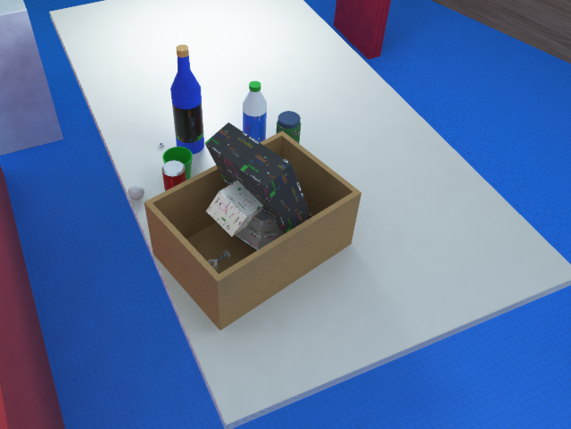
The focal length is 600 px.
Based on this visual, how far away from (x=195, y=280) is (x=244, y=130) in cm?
52.6

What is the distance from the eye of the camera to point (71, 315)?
6.611 ft

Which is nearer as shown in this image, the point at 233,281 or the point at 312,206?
the point at 233,281

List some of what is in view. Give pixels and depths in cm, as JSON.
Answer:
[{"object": "box", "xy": [260, 175], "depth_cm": 115.1}, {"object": "bottle", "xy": [186, 105], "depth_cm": 149.0}, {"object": "ball", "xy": [136, 191], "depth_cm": 145.7}]

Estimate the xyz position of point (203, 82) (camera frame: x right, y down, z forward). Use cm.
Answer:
(-25.0, -40.2, 183.4)

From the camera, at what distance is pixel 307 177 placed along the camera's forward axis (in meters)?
1.414

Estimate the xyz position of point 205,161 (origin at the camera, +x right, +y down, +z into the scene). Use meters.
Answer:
(-0.212, -0.141, 1.594)

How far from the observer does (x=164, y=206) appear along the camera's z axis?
1.283 meters

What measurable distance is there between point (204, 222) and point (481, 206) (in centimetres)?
68.5

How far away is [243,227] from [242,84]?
0.725 meters

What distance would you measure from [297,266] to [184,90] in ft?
1.711

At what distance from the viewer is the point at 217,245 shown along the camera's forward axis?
1.397 m

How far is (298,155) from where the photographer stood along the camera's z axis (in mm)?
1401

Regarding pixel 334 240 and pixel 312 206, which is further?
pixel 312 206

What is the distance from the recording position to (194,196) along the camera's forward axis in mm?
1329

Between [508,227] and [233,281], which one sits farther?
[508,227]

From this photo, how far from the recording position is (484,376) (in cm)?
195.3

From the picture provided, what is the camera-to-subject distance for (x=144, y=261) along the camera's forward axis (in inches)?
86.21
